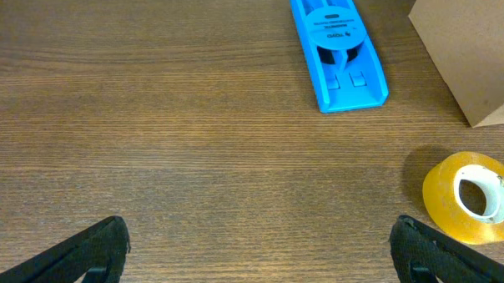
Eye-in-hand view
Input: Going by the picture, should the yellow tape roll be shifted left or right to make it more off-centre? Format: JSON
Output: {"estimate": "right"}
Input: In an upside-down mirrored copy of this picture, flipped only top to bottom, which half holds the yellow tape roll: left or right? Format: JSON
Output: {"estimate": "right"}
